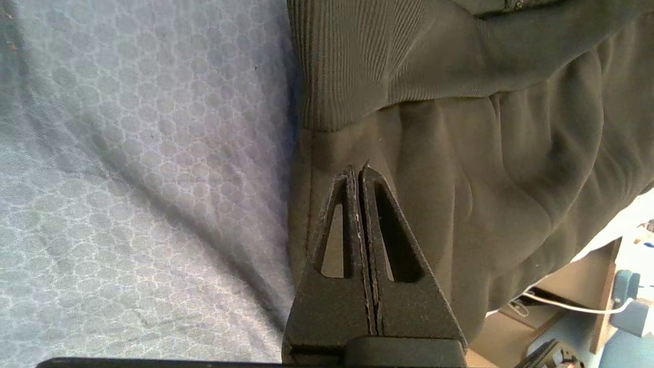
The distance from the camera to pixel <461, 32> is 20.2 centimeters.
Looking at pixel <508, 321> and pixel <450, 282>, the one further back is pixel <508, 321>.
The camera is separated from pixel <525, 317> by 144.5 centimeters.
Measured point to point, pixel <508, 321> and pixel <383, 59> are 163.7 centimeters apart.
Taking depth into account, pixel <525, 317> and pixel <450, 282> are 155.6 centimeters apart.
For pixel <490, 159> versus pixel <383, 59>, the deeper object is pixel <490, 159>.
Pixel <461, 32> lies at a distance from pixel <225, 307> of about 20.3 centimeters.
